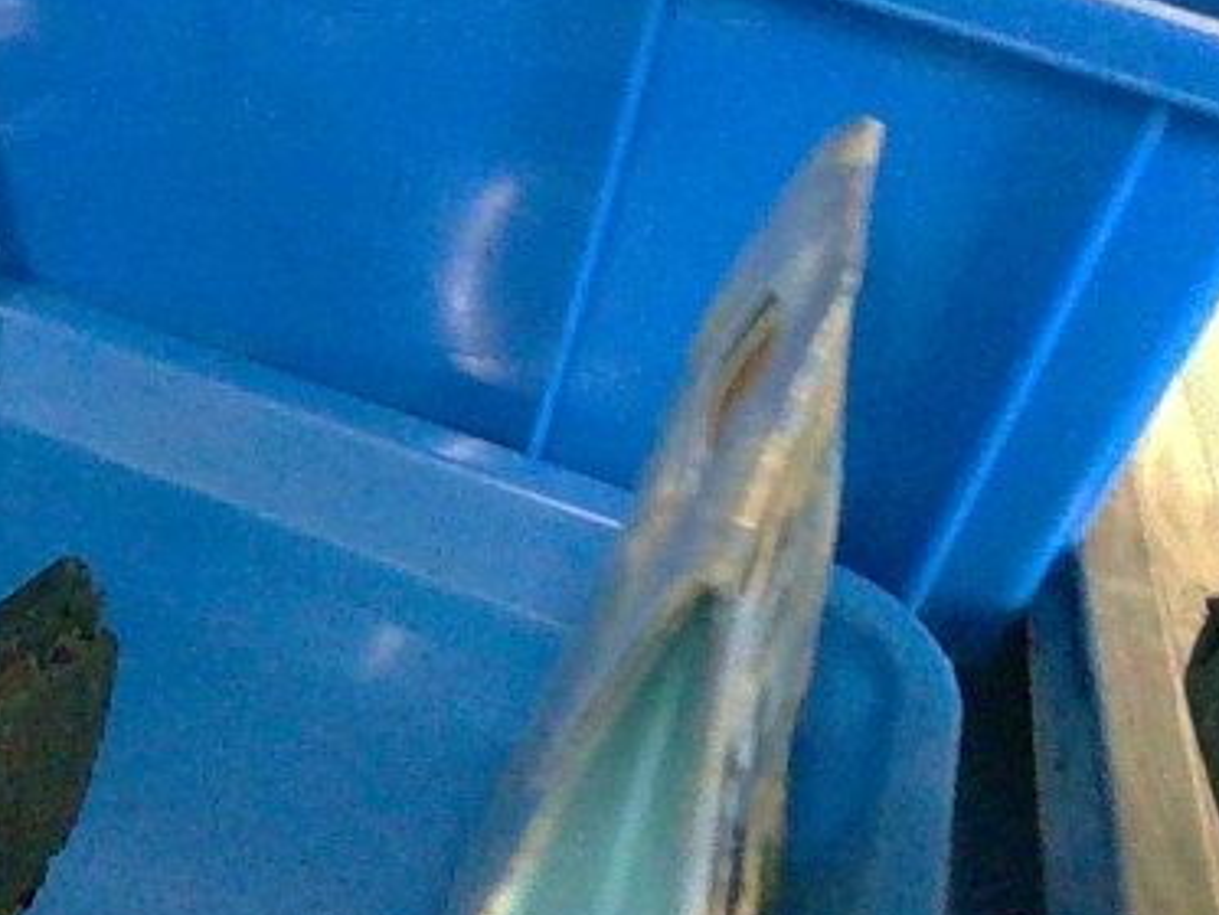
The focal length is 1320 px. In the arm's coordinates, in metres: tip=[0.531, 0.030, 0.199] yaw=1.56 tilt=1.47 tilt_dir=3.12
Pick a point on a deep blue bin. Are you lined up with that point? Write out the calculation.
Deep blue bin: at (544, 122)
Going straight down, the gripper lands: below the image
Error right in the image ~ -0.005 m
Error up in the image ~ 0.180 m
Image right, in the arm's axes = (cos(yaw), sin(yaw)) = (cos(1.56), sin(1.56)) = (0.011, 1.000)
Image up, in the arm's axes = (-sin(yaw), cos(yaw)) = (-1.000, 0.011)
Move = error right * image right + error up * image up = -0.005 * (0.011, 1.000) + 0.180 * (-1.000, 0.011) = (-0.180, -0.003) m
Goal = tip + move = (0.531, 0.030) + (-0.180, -0.003) = (0.351, 0.027) m
Length of the move = sqrt((-0.180)**2 + (-0.003)**2) = 0.180 m
Lined up (within 0.02 m)? 0.180 >= 0.02, so no
